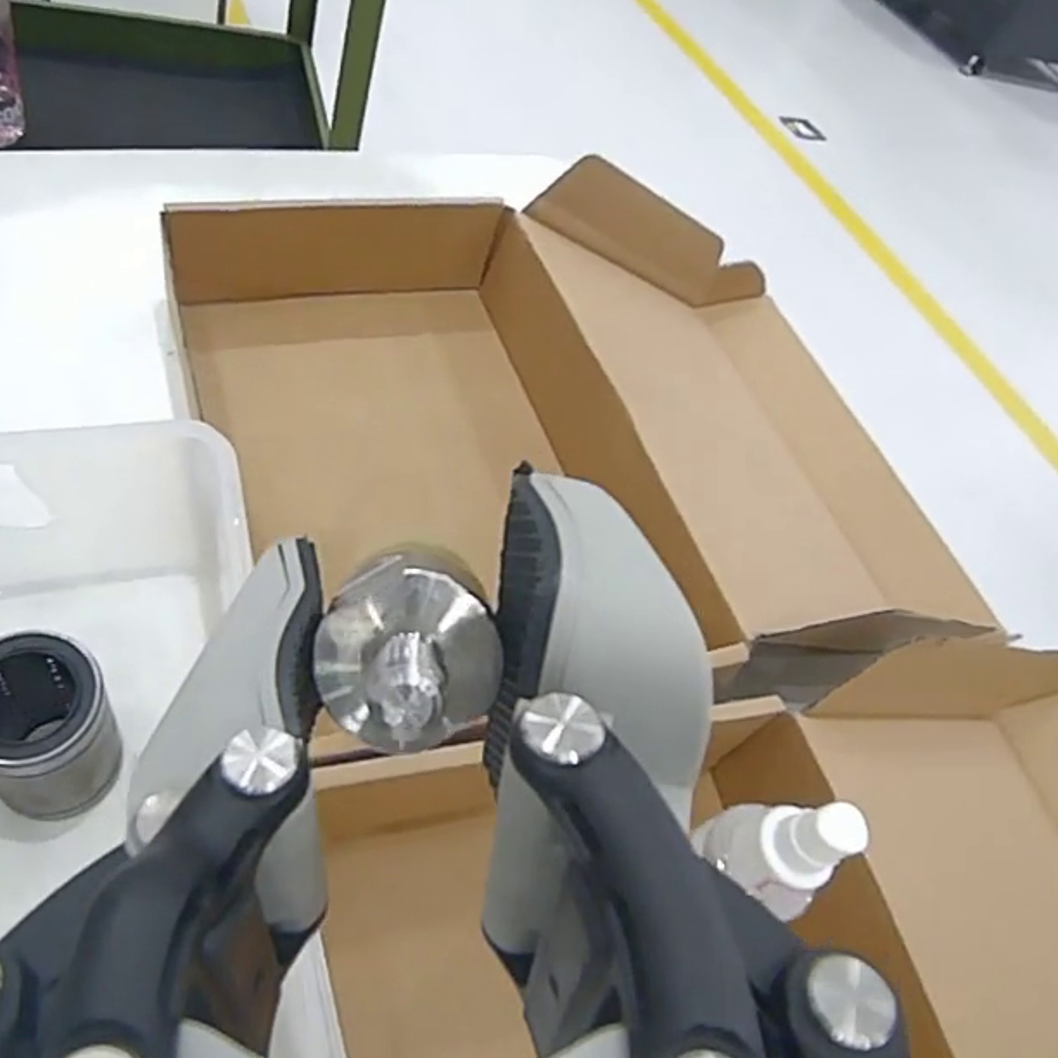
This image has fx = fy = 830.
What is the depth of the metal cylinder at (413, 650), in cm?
11.0
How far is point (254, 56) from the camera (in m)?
1.003
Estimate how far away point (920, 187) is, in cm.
230.9
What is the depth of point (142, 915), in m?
0.072
